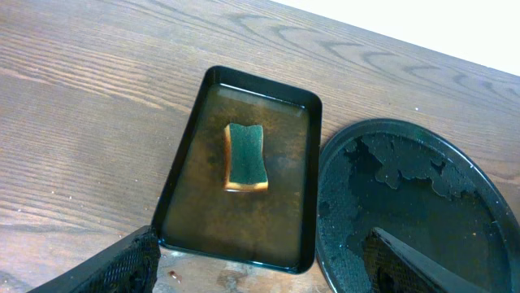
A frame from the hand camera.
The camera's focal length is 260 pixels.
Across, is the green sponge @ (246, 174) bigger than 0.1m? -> No.
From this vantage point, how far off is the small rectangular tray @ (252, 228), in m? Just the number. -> 0.338
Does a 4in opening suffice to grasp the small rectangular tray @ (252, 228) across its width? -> No.
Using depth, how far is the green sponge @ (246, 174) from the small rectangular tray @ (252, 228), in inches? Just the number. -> 2.7
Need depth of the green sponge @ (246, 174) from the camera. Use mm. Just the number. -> 339
